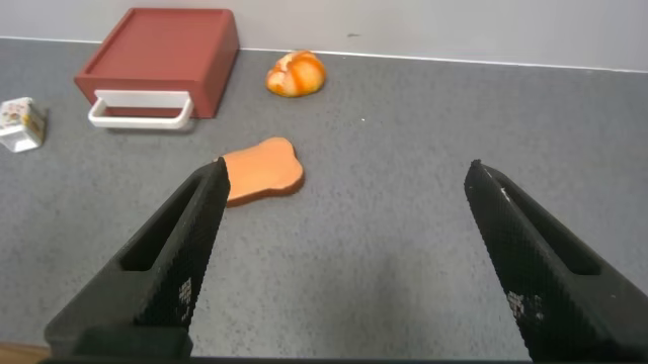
Point (31, 33) or point (29, 148), farther from camera?

point (31, 33)

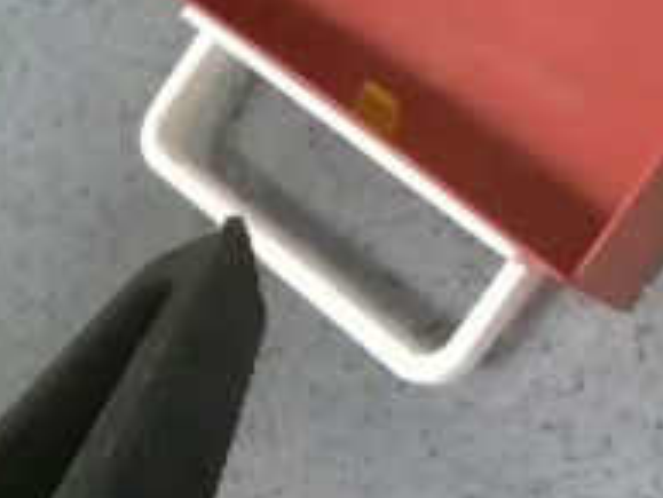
Point (383, 465) or point (101, 25), farther from camera?

point (101, 25)

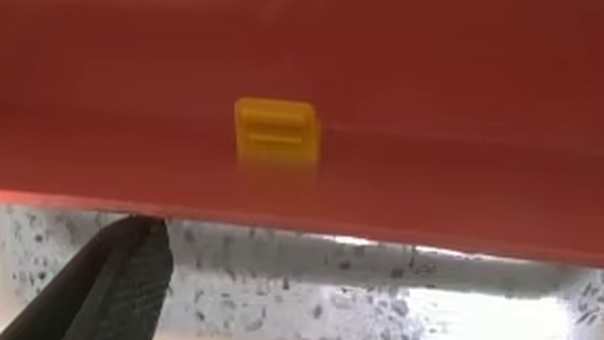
Point (438, 53) or point (235, 279), farther from camera?

point (235, 279)

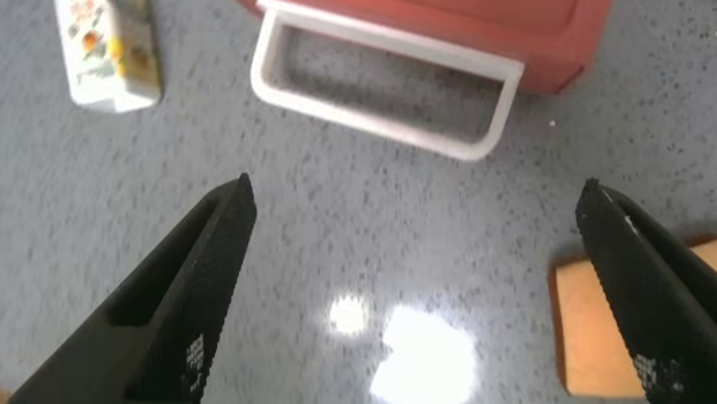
Point (326, 331) or point (6, 111), farther from camera?

point (6, 111)

